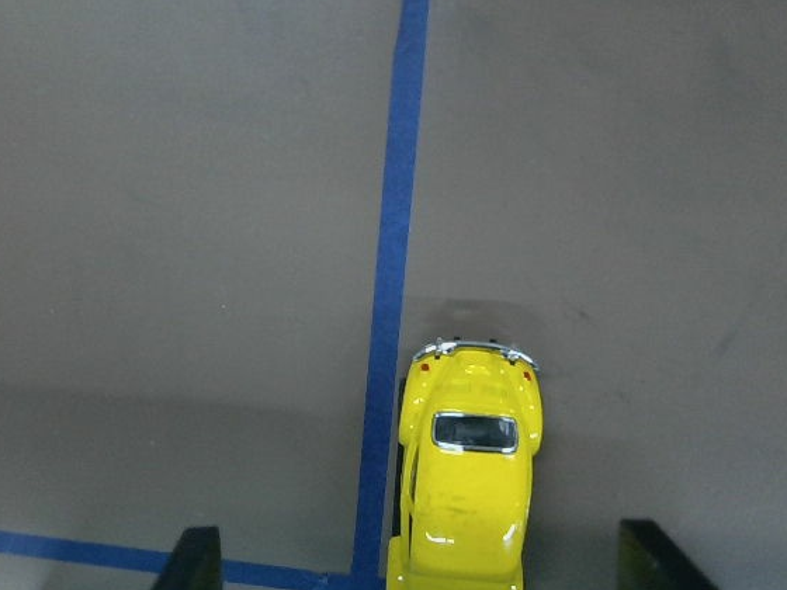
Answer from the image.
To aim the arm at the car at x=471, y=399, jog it 2.0 centimeters right and 2.4 centimeters up.
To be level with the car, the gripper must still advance 4.5 centimeters.
